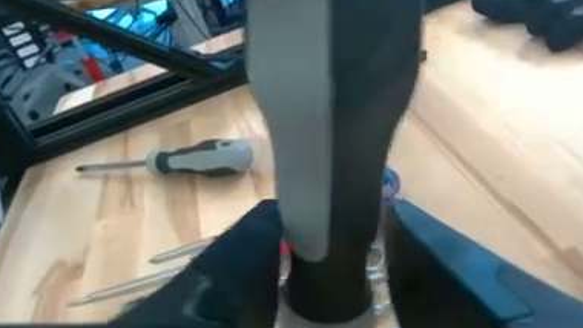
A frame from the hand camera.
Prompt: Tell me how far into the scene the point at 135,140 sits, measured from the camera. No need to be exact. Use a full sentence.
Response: In this image, the depth of the point at 135,140 is roughly 20 in.

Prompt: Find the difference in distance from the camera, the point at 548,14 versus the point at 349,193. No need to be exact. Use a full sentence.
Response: The point at 548,14 is farther from the camera than the point at 349,193 by 13 in.

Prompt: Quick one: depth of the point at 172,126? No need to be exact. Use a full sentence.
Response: The point at 172,126 sits 20 in from the camera.

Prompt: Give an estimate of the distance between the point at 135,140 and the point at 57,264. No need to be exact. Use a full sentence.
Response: Taking depth into account, the point at 135,140 and the point at 57,264 are 6 in apart.

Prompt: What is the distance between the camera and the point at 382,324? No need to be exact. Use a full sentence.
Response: The camera sees the point at 382,324 at a depth of 10 in.

